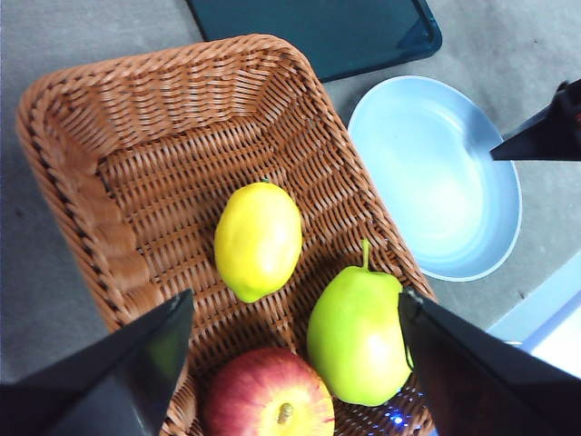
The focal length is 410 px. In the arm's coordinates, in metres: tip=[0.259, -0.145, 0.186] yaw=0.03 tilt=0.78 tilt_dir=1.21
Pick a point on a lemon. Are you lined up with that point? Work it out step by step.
Lemon: pixel (257, 238)
Going straight down, the gripper lands at: (210, 336)
Offset right in the picture ≈ 0.015 m
Offset up in the picture ≈ 0.055 m
Picture right, in the arm's axes = (cos(yaw), sin(yaw)) = (cos(0.03), sin(0.03)) = (1.000, 0.030)
Picture up, in the arm's axes = (-sin(yaw), cos(yaw)) = (-0.030, 1.000)
Move = offset right × picture right + offset up × picture up = 0.015 × (1.000, 0.030) + 0.055 × (-0.030, 1.000) = (0.013, 0.055) m
Target = tip + move = (0.259, -0.145) + (0.013, 0.055) = (0.272, -0.090) m
Distance to move = √(0.013² + 0.055²) = 0.057 m
Lined up (within 0.02 m)? 0.057 ≥ 0.02, so no
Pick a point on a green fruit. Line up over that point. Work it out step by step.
Green fruit: pixel (356, 331)
Going straight down, the gripper lands at: (210, 336)
Offset right in the picture ≈ 0.076 m
Offset up in the picture ≈ 0.001 m
Picture right, in the arm's axes = (cos(yaw), sin(yaw)) = (cos(0.03), sin(0.03)) = (1.000, 0.030)
Picture up, in the arm's axes = (-sin(yaw), cos(yaw)) = (-0.030, 1.000)
Move = offset right × picture right + offset up × picture up = 0.076 × (1.000, 0.030) + 0.001 × (-0.030, 1.000) = (0.076, 0.003) m
Target = tip + move = (0.259, -0.145) + (0.076, 0.003) = (0.335, -0.142) m
Distance to move = √(0.076² + 0.003²) = 0.076 m
Lined up before moving (within 0.02 m)? 0.076 ≥ 0.02, so no
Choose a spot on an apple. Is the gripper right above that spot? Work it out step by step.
Apple: pixel (269, 398)
Going straight down, the gripper lands at: (210, 336)
Offset right in the picture ≈ 0.024 m
Offset up in the picture ≈ -0.035 m
Picture right, in the arm's axes = (cos(yaw), sin(yaw)) = (cos(0.03), sin(0.03)) = (1.000, 0.030)
Picture up, in the arm's axes = (-sin(yaw), cos(yaw)) = (-0.030, 1.000)
Move = offset right × picture right + offset up × picture up = 0.024 × (1.000, 0.030) + (-0.035) × (-0.030, 1.000) = (0.025, -0.034) m
Target = tip + move = (0.259, -0.145) + (0.025, -0.034) = (0.284, -0.179) m
Distance to move = √(0.025² + (-0.034)²) = 0.042 m
Lined up (within 0.02 m)? 0.042 ≥ 0.02, so no
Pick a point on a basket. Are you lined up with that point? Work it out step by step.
Basket: pixel (109, 172)
Going straight down, the gripper lands at: (210, 336)
Offset right in the picture ≈ -0.078 m
Offset up in the picture ≈ 0.109 m
Picture right, in the arm's axes = (cos(yaw), sin(yaw)) = (cos(0.03), sin(0.03)) = (1.000, 0.030)
Picture up, in the arm's axes = (-sin(yaw), cos(yaw)) = (-0.030, 1.000)
Move = offset right × picture right + offset up × picture up = -0.078 × (1.000, 0.030) + 0.109 × (-0.030, 1.000) = (-0.081, 0.107) m
Target = tip + move = (0.259, -0.145) + (-0.081, 0.107) = (0.178, -0.038) m
Distance to move = √((-0.081)² + 0.107²) = 0.134 m
Lined up (within 0.02 m)? 0.134 ≥ 0.02, so no
